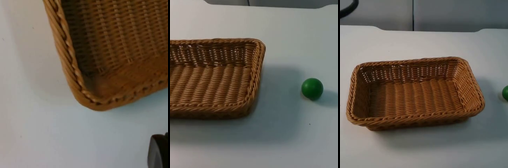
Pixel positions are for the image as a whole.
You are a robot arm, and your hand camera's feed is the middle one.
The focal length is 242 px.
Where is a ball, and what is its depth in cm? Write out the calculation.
Location: (312, 88)
Edge pixels: (302, 83), (321, 93)
Size in pixels = sqrt((321 - 302)**2 + (93 - 83)**2) = 21 px
True size ~ 4.4 cm
Distance = focal length * true size / size in pixels = 242 * 4.4 / 21 = 50.7 cm
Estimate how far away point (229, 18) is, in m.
0.724
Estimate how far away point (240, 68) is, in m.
0.569
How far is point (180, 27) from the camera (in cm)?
70.3
